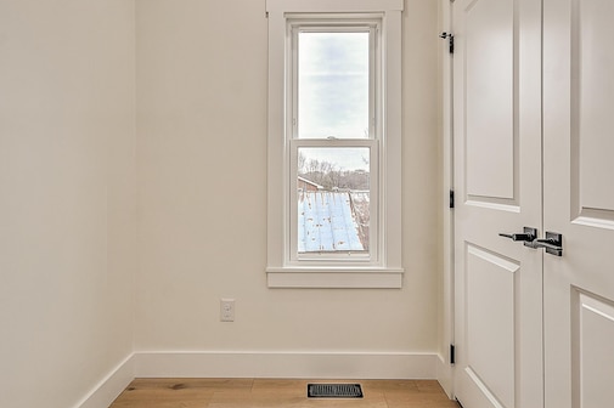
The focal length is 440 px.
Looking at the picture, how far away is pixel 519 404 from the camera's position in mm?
1562

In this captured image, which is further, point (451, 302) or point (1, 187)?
point (451, 302)

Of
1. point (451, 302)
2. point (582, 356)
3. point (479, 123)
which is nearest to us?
point (582, 356)

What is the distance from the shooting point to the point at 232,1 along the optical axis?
8.09 feet

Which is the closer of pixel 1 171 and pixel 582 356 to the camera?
pixel 582 356

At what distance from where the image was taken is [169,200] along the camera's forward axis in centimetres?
252

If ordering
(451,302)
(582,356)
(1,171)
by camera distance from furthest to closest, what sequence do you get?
(451,302)
(1,171)
(582,356)

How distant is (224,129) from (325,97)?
623 millimetres

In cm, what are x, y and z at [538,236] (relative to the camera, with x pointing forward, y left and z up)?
(142, -76, -10)

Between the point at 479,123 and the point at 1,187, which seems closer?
the point at 1,187

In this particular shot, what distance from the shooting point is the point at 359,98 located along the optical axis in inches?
101

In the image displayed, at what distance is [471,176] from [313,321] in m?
1.19

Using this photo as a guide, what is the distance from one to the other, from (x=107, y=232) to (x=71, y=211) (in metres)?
0.35

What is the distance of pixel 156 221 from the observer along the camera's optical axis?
99.3 inches

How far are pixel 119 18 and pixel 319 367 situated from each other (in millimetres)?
2195

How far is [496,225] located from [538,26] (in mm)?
751

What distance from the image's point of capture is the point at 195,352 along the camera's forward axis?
8.29 feet

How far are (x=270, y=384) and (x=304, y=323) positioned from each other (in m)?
0.37

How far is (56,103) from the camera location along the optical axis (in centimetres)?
175

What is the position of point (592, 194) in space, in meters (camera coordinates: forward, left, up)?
(1.15, -0.76, 0.02)

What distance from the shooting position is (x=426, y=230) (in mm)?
2496

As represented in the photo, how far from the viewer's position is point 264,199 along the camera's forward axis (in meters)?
2.50

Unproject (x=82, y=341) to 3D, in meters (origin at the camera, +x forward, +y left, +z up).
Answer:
(1.97, 1.00, -0.61)
